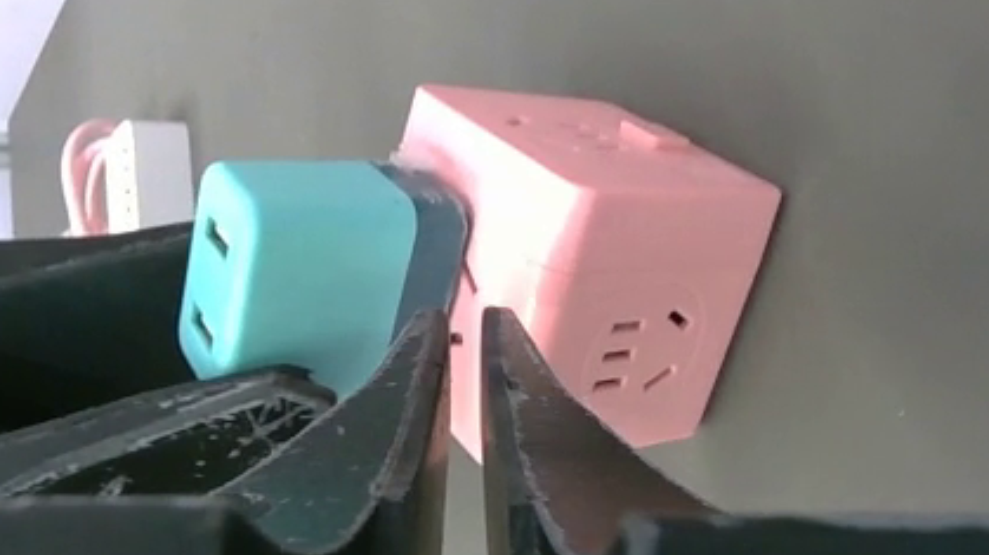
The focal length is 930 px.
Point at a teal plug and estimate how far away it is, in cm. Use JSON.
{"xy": [303, 246], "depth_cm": 15.6}
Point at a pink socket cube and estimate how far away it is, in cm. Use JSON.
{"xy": [617, 234], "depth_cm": 16.0}
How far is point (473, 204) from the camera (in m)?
0.175
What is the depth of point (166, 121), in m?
0.521
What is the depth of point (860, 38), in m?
0.178
